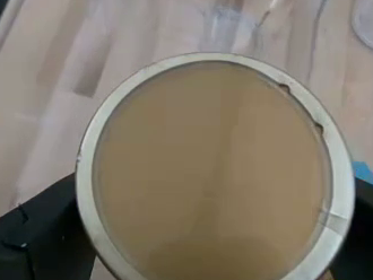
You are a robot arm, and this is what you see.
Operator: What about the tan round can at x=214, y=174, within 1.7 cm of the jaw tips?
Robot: no
